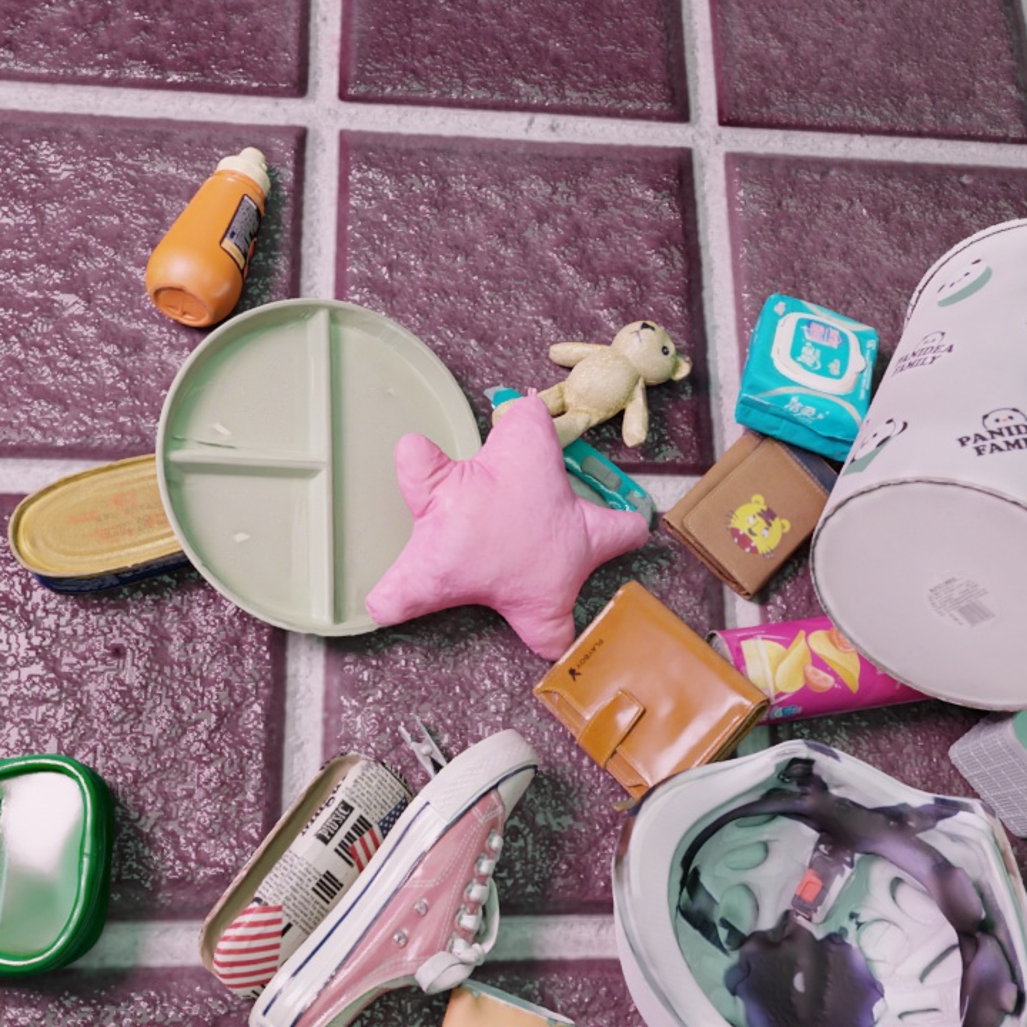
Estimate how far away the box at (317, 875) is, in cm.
80.5
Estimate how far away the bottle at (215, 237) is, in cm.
95.5
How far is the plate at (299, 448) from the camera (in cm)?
88.4
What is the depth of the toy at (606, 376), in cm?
94.3
